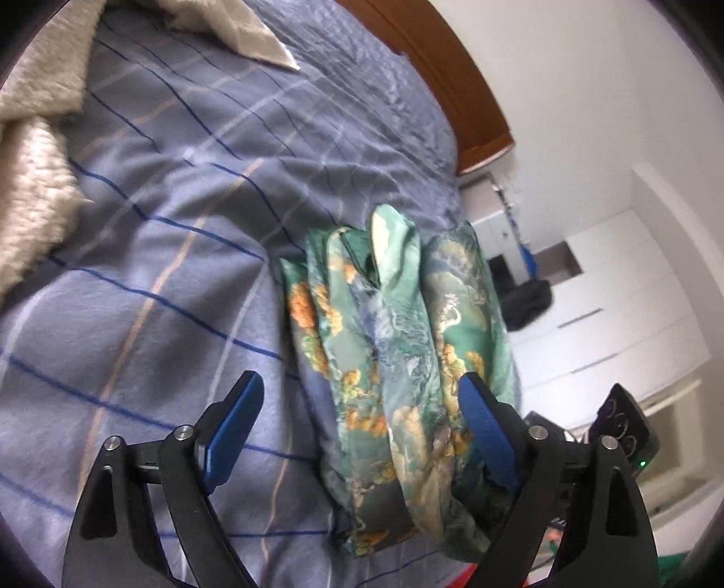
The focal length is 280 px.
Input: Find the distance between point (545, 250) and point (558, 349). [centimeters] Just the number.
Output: 109
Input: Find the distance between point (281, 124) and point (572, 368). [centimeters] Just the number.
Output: 267
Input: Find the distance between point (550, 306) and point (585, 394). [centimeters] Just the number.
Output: 87
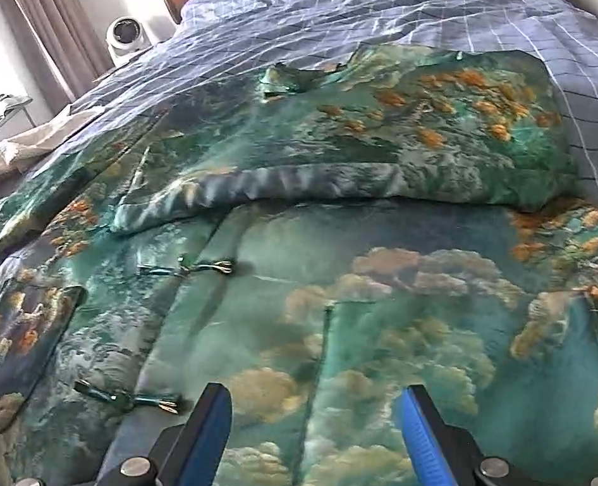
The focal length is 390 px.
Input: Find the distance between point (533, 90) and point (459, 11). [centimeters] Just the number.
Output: 58
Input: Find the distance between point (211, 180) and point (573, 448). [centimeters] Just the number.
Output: 27
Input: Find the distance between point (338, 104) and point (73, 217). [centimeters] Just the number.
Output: 28
